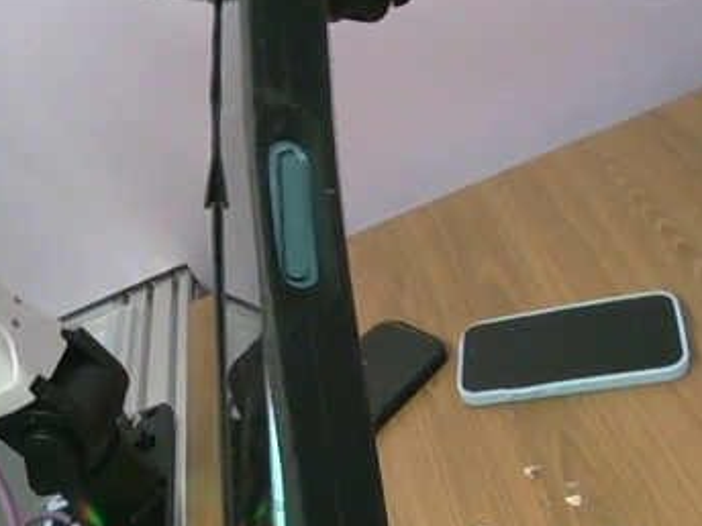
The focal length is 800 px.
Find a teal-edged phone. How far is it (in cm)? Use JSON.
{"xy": [609, 343], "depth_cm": 53.4}
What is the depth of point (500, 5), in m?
0.720
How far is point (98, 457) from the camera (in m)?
0.526
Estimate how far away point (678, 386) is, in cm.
50.2
